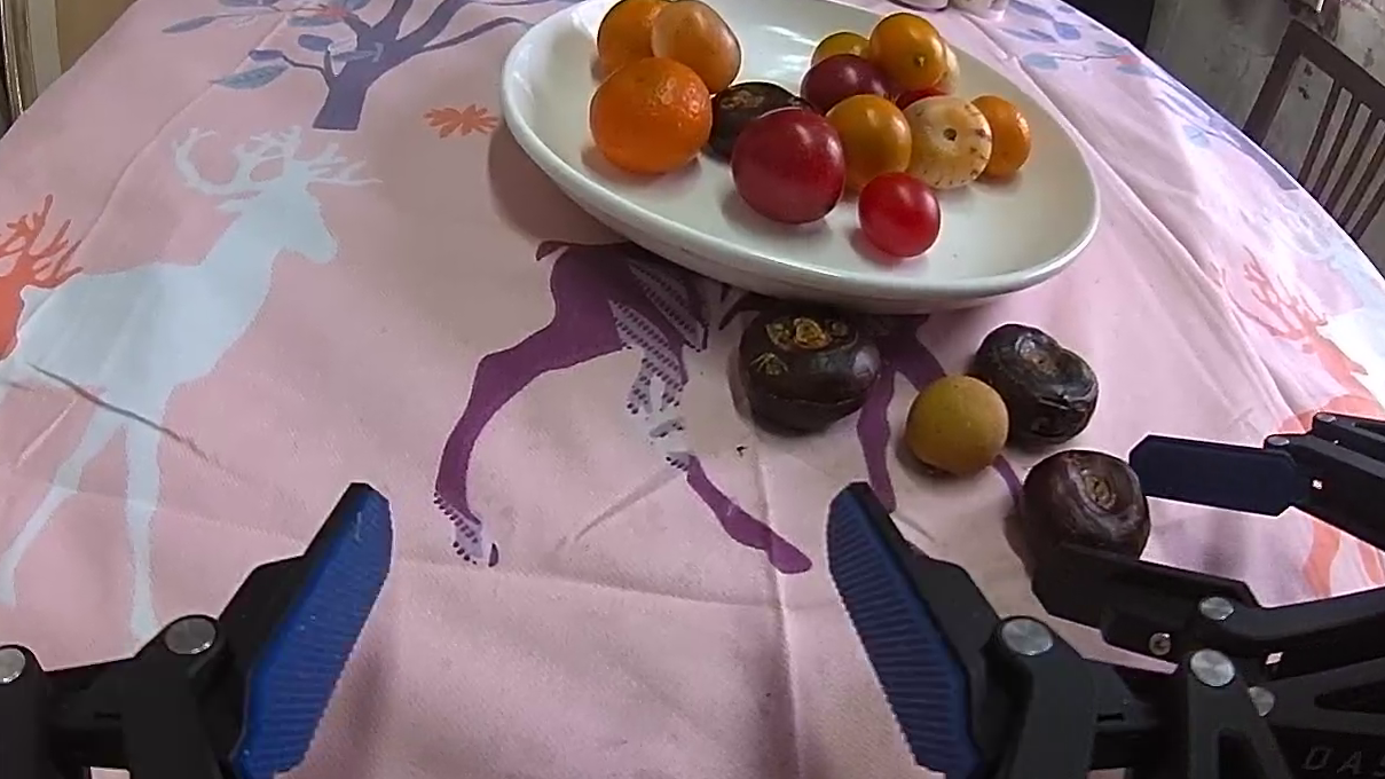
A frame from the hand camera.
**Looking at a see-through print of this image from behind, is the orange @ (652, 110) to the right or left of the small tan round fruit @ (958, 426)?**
Right

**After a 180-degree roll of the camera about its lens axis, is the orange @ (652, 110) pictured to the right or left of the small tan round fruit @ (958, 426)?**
Right

